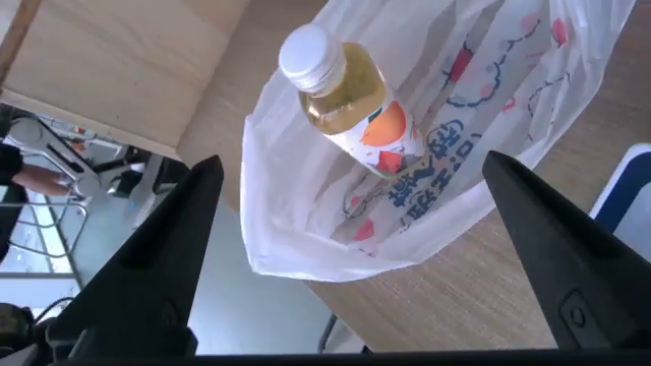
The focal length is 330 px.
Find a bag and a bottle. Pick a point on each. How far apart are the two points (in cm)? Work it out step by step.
Bag: pixel (491, 65), depth ≈ 31.5 cm
Bottle: pixel (351, 106), depth ≈ 22.6 cm
Difference in the image plane ≈ 15.3 cm
Depth difference = 31.5 - 22.6 = 8.9 cm
Distance = sqrt(difference in the image plane^2 + depth difference^2) = sqrt(15.3^2 + 8.9^2) = 17.7 cm
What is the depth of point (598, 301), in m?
0.070
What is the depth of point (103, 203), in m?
2.440
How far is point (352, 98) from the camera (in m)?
0.225
